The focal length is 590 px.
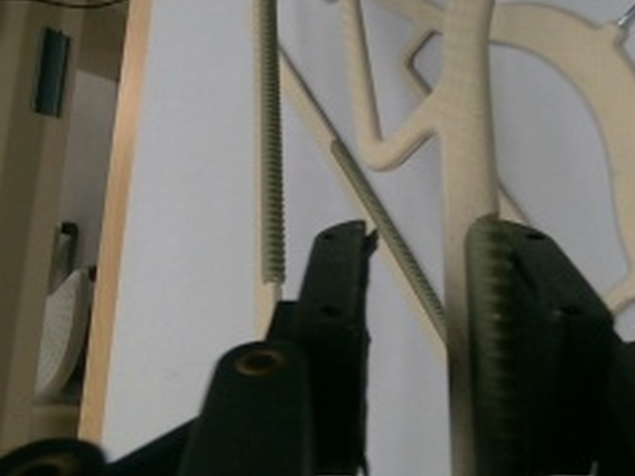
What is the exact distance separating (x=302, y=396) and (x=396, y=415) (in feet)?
0.637

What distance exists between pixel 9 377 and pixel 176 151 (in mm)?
1161

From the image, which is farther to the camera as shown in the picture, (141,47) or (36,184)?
(36,184)

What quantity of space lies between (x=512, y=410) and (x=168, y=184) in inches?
14.92

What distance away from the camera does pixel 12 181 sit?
139.3 cm

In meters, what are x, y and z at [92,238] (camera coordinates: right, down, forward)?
(-0.751, -0.001, 2.040)

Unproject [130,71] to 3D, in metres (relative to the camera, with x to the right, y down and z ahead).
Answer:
(-0.172, -0.156, 0.559)

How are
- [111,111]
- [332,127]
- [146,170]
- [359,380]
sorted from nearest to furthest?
[359,380], [332,127], [146,170], [111,111]

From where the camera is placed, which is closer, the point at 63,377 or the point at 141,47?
the point at 141,47

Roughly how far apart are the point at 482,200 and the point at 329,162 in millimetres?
215

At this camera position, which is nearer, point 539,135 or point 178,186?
point 539,135

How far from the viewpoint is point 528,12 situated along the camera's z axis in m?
0.223

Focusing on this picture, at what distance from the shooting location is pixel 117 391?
445 mm

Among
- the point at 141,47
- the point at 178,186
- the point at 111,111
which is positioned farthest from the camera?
the point at 111,111

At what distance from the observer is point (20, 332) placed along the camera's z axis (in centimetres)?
138.2

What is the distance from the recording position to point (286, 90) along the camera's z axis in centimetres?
33.6

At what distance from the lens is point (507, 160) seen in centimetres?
22.4

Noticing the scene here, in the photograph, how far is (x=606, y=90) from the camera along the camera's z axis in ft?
0.639

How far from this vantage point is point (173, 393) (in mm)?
388

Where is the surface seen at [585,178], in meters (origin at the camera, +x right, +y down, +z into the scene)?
(0.095, -0.021, 0.199)

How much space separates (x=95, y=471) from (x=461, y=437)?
49 mm

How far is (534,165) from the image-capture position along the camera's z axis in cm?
21.5

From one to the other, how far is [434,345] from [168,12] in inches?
14.07
